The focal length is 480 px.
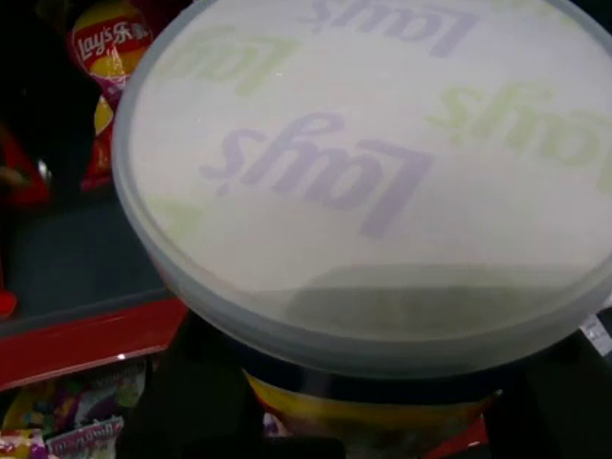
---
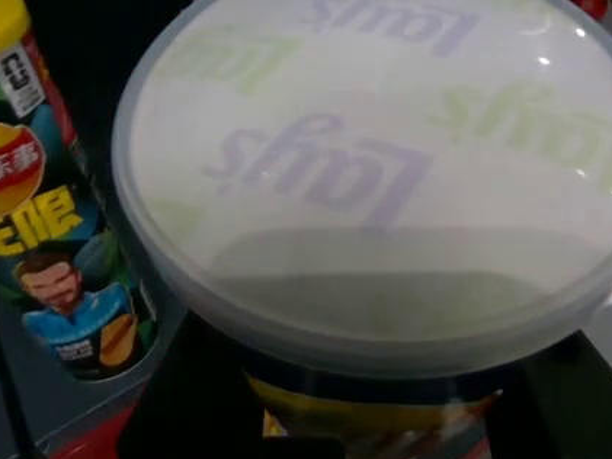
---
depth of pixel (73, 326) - 239 millimeters
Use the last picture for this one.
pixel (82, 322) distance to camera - 241 millimeters
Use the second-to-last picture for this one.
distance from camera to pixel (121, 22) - 449 millimeters
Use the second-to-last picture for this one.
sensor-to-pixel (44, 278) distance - 391 millimeters
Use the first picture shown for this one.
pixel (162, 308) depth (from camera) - 350 millimeters
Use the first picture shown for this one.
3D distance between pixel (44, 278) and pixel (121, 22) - 243 millimeters
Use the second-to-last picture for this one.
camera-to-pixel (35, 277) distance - 394 millimeters
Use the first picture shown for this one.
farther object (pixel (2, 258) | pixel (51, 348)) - pixel (2, 258)
